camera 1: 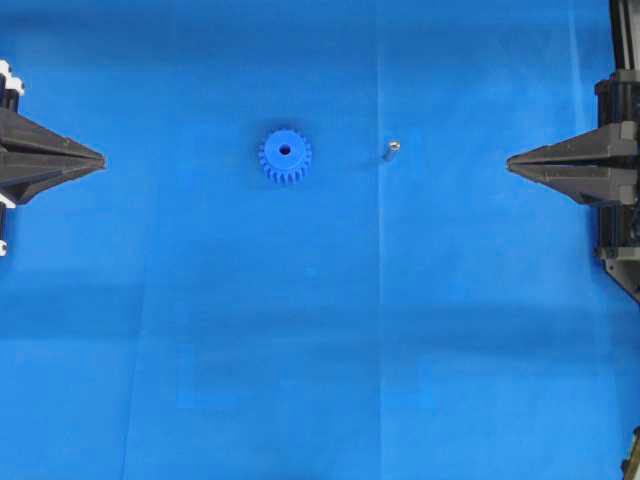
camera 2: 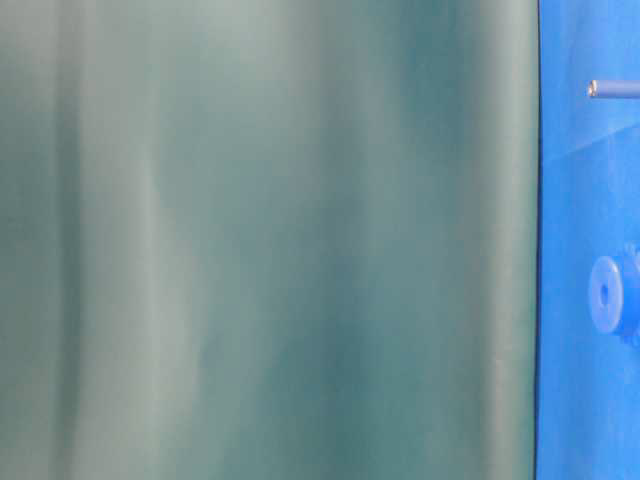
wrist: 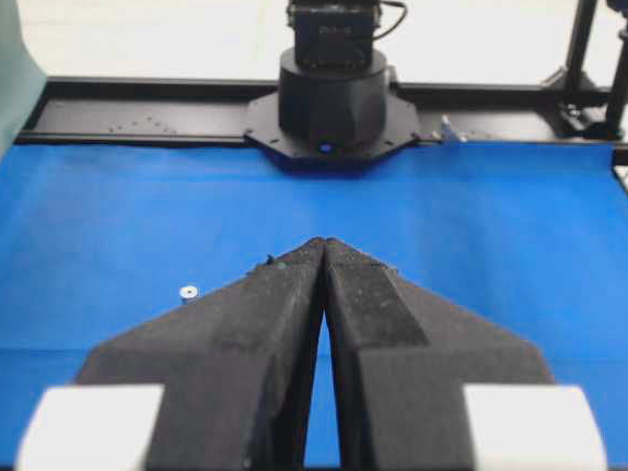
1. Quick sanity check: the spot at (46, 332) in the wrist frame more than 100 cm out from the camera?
No.
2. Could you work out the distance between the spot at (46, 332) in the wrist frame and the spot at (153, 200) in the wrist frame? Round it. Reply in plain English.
The direct distance between the spot at (46, 332) in the wrist frame and the spot at (153, 200) in the wrist frame works out to 20 cm.
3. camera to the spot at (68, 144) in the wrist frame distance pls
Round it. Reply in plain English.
The distance from the camera to the spot at (68, 144) in the wrist frame comes out to 77 cm.
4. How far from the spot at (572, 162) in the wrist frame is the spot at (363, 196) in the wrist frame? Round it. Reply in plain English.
In the real scene, the spot at (363, 196) in the wrist frame and the spot at (572, 162) in the wrist frame are separated by 24 cm, point to point.
